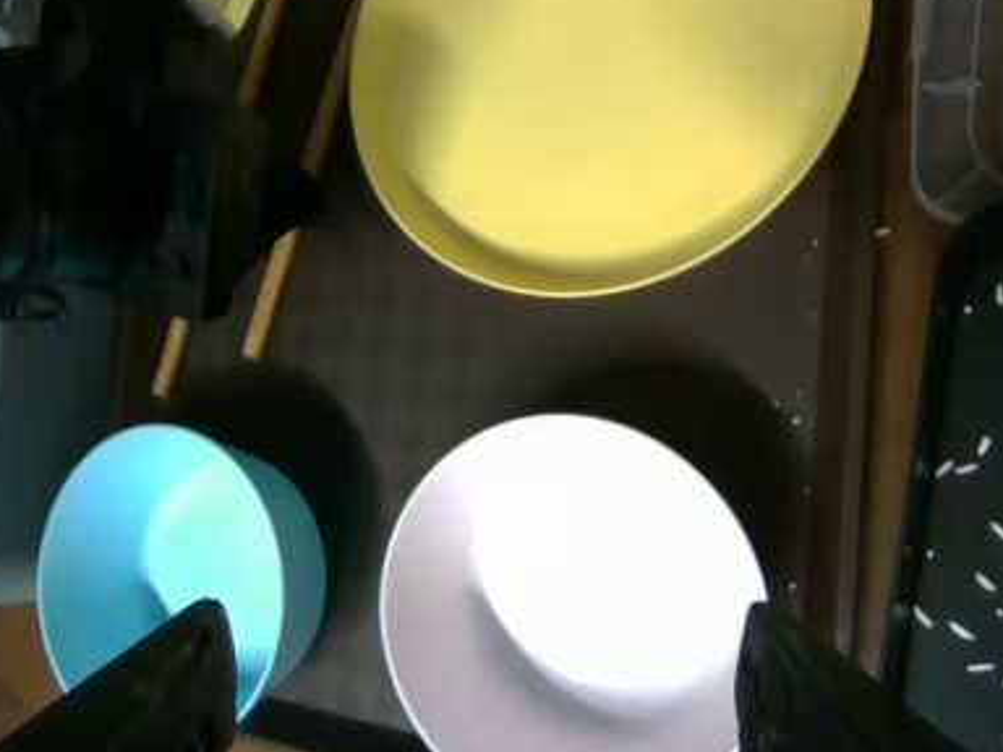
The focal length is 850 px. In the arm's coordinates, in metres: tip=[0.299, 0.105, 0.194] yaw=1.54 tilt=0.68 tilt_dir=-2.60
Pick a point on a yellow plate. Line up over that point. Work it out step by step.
Yellow plate: at (615, 40)
Spot straight below the gripper: (720, 547)
Error right in the image: about -0.033 m
Error up in the image: about 0.179 m
Image right, in the arm's axes = (cos(yaw), sin(yaw)) = (cos(1.54), sin(1.54)) = (0.031, 1.000)
Image up, in the arm's axes = (-sin(yaw), cos(yaw)) = (-1.000, 0.031)
Move = error right * image right + error up * image up = -0.033 * (0.031, 1.000) + 0.179 * (-1.000, 0.031) = (-0.180, -0.027) m
Target = tip + move = (0.299, 0.105) + (-0.180, -0.027) = (0.119, 0.078) m
Distance to move = sqrt((-0.180)^2 + (-0.027)^2) = 0.182 m
Lined up already (within 0.02 m)? 0.182 >= 0.02, so no
